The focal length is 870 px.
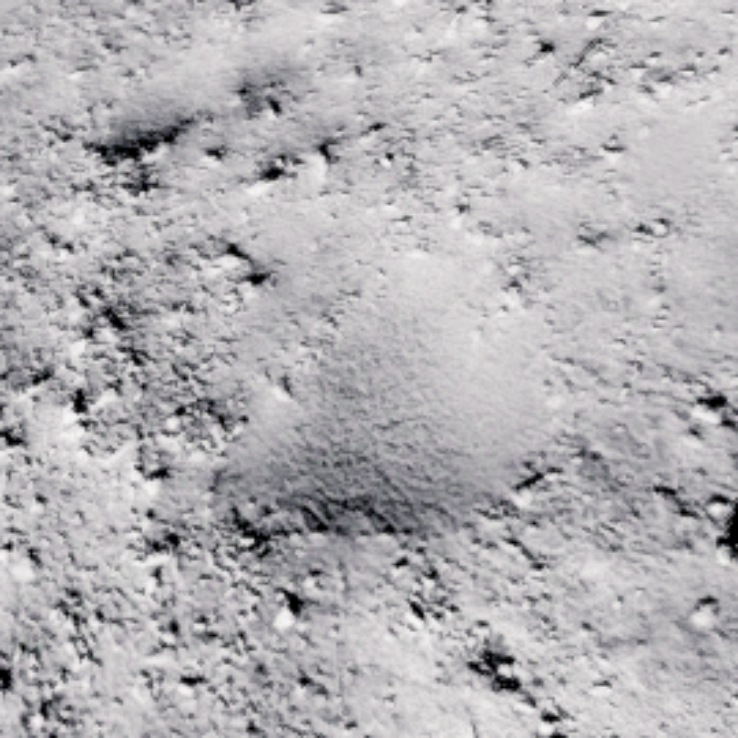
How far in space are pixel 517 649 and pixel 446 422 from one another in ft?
2.19

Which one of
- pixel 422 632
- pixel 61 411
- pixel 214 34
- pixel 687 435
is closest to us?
pixel 687 435

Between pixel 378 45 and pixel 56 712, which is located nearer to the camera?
pixel 56 712

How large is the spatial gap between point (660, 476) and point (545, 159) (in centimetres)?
121

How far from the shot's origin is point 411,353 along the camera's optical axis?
9.03 ft

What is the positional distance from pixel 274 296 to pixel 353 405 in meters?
0.62

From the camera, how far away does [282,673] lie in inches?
97.3

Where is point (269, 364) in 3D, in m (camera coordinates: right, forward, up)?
(-0.30, 3.03, 0.03)

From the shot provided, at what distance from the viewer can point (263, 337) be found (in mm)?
3109

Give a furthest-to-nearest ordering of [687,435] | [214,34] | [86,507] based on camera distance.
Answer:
[214,34], [86,507], [687,435]

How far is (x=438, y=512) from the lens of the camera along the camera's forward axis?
2447 mm

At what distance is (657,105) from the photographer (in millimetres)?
2707

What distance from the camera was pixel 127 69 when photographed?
4.49 meters

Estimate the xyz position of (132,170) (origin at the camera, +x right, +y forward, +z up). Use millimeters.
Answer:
(-990, 4009, 883)

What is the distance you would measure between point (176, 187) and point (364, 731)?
7.73ft

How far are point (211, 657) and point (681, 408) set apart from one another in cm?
143

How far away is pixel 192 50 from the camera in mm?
4292

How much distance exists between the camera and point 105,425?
3.28 metres

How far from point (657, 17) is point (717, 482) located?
5.72ft

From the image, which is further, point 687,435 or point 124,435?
point 124,435

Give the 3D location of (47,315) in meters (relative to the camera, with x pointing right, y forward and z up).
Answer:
(-1.21, 3.77, 0.24)

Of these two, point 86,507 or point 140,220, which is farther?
point 140,220

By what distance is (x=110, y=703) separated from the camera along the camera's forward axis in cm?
271
